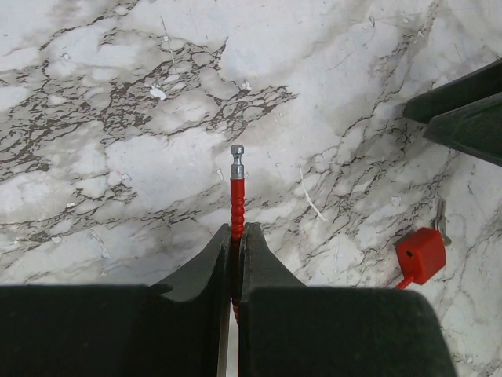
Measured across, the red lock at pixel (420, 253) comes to 3.7 cm.
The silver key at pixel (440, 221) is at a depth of 26.5 cm.
